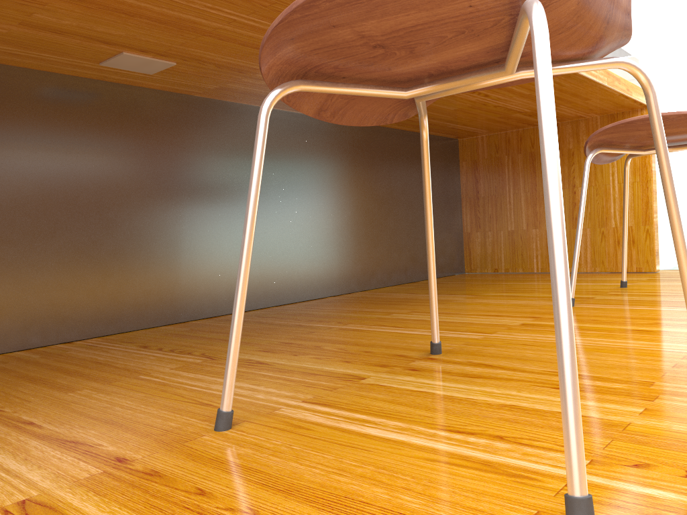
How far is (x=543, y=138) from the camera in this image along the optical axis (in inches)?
16.0

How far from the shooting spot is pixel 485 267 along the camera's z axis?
95.3 inches

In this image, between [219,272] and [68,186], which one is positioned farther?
[219,272]

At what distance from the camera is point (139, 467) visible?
0.51 metres

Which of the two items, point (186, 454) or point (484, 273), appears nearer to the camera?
point (186, 454)

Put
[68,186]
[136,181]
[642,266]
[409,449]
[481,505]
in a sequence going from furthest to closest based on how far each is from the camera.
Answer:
1. [642,266]
2. [136,181]
3. [68,186]
4. [409,449]
5. [481,505]

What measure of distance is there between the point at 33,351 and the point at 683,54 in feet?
7.04

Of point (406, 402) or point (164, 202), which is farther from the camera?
point (164, 202)

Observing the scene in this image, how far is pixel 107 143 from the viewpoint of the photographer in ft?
4.29

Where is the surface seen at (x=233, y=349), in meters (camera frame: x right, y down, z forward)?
(-0.11, 0.09, 0.60)

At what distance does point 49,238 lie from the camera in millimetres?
1212

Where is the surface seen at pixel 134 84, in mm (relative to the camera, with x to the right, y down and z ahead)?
(-473, -392, 1345)

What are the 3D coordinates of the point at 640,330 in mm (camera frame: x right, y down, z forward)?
(500, 124, 1002)

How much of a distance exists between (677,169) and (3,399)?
2.10 meters

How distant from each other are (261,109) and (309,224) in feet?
3.86

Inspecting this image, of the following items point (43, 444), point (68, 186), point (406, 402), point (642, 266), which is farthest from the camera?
point (642, 266)

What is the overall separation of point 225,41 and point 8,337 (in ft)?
2.30

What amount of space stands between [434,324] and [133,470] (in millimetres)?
508

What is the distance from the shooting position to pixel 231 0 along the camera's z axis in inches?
35.8

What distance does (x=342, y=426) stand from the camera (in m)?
0.59

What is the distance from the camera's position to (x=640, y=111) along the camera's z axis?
201cm

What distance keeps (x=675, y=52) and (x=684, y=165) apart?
0.39 m

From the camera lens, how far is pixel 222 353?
3.34ft
